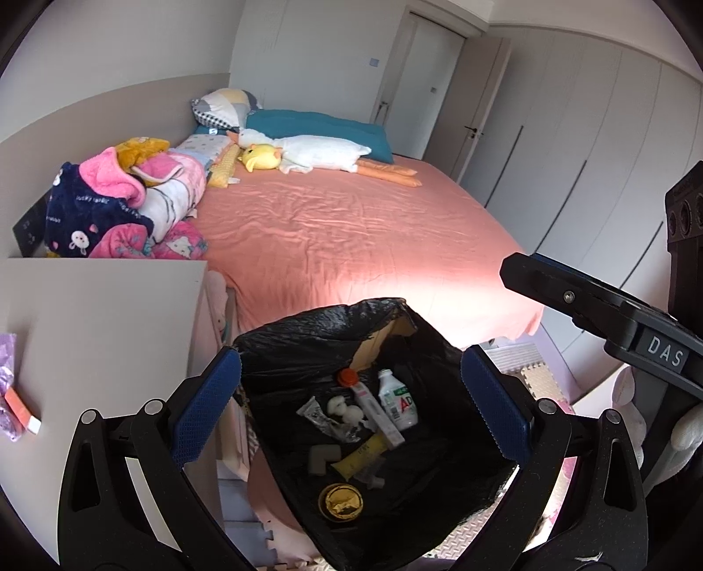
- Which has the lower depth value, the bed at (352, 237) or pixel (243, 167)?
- The bed at (352, 237).
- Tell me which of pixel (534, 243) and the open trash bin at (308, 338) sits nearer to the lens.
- The open trash bin at (308, 338).
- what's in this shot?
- A gripper is held over an open bin lined with a black bag with some small items in it, in a bedroom with a pink-covered bed, plush toys and a pile of colourful fabric.
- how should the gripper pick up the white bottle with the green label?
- Gently, by its sides
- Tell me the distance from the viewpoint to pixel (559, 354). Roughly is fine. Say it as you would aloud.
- One hundred forty-nine centimetres.
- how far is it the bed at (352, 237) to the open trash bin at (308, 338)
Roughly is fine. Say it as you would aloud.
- Sixty-two centimetres.
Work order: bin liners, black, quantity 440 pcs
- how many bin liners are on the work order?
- The work order lists 440 pcs.
